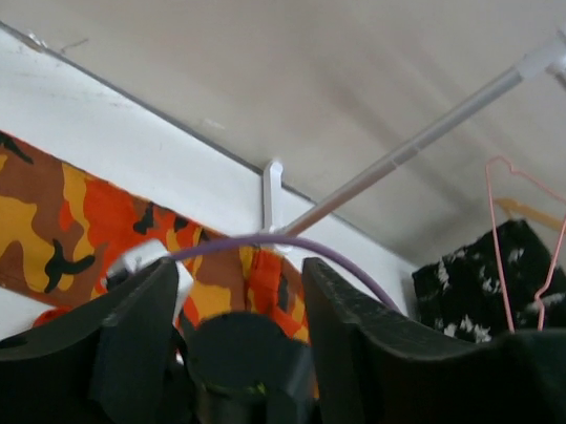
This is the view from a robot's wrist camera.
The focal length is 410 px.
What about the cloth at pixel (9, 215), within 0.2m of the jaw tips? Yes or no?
no
